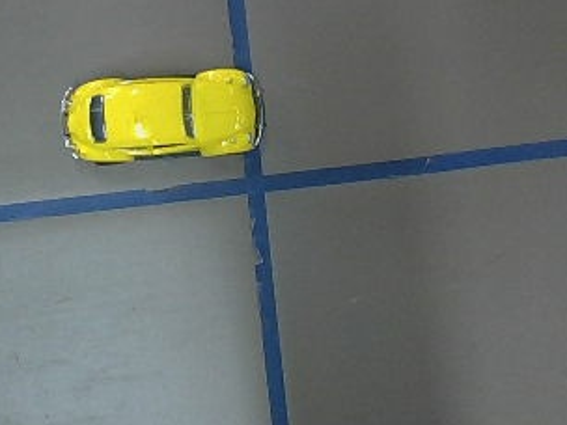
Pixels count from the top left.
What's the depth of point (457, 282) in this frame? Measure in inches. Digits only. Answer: 20.5
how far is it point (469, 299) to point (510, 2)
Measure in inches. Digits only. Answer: 6.8
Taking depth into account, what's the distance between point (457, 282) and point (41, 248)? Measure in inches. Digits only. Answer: 9.7
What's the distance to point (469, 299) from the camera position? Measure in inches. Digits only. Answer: 20.5
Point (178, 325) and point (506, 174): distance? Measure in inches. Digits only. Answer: 8.3
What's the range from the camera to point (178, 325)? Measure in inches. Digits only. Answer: 19.9
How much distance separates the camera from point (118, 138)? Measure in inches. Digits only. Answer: 18.7
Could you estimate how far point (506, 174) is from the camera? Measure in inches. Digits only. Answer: 20.4
